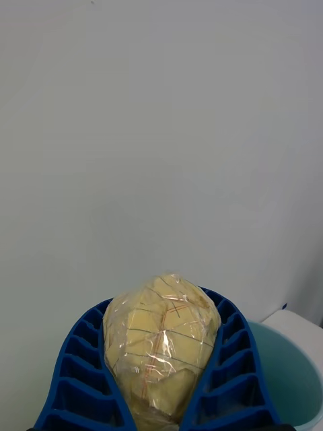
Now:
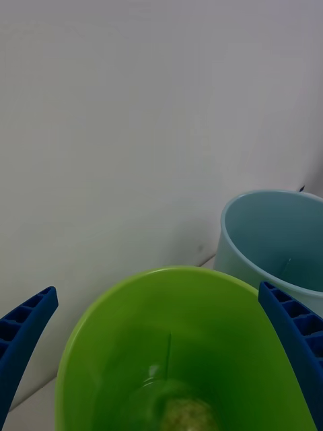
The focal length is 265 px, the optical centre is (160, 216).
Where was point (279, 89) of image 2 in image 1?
[248, 229]
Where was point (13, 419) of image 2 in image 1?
out of view
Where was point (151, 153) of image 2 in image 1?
[139, 280]
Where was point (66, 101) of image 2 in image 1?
[80, 249]
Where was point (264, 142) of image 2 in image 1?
[239, 268]
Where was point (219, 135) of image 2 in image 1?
[196, 264]
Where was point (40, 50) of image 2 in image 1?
[69, 221]
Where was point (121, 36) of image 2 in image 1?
[123, 209]
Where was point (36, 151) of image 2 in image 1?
[52, 281]
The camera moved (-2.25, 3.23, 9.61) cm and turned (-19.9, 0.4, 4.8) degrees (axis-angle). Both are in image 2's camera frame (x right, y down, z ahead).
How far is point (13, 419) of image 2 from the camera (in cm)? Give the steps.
In image 1: out of view, so can't triangulate
Depth by eye ≈ 32.5 cm
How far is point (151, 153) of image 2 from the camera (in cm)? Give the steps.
In image 1: (139, 280)
Lens distortion: small
With the camera's turn undone = (139, 280) rotated by (19.9, -0.4, -4.8) degrees = (139, 188)
Disparity in y = 188 - 153 = 35 px
Pixels from centre = 188 - 216 = -28 px
Depth = (focal length × move down - pixels from centre × move ahead) / disparity = (265 × 3.23 - (-28) × 9.61) / 35 = (855.95 - (-269.08)) / 35 = 1125.03 / 35 = 32.1 cm
